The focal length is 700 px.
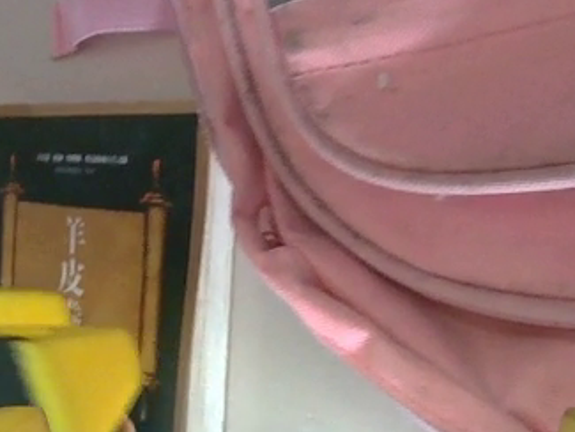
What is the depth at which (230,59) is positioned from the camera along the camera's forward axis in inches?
7.88

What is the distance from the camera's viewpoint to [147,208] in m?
0.268

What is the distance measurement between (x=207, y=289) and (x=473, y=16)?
152 millimetres

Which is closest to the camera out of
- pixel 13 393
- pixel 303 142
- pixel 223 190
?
pixel 13 393

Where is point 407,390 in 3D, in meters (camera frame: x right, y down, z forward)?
(0.027, 0.040, 0.159)

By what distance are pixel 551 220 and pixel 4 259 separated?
251 mm

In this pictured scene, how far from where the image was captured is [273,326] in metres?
0.251

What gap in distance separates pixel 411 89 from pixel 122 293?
16.1cm

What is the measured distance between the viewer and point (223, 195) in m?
0.258

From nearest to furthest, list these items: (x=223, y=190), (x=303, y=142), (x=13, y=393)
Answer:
(x=13, y=393)
(x=303, y=142)
(x=223, y=190)

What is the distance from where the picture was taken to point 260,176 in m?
0.201

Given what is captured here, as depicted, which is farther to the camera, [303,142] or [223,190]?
[223,190]

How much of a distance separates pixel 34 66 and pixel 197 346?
160mm

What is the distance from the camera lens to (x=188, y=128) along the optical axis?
0.257m

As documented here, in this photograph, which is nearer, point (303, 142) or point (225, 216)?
point (303, 142)

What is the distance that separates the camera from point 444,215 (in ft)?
0.537

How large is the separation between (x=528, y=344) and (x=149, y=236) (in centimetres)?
15.4

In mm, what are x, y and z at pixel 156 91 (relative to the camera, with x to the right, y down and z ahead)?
(-53, -51, 282)

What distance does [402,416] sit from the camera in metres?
0.224

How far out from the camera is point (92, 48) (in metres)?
0.304

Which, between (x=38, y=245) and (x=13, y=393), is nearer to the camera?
(x=13, y=393)

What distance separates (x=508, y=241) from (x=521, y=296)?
0.013 metres

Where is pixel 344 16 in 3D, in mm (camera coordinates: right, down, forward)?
(13, -47, 162)
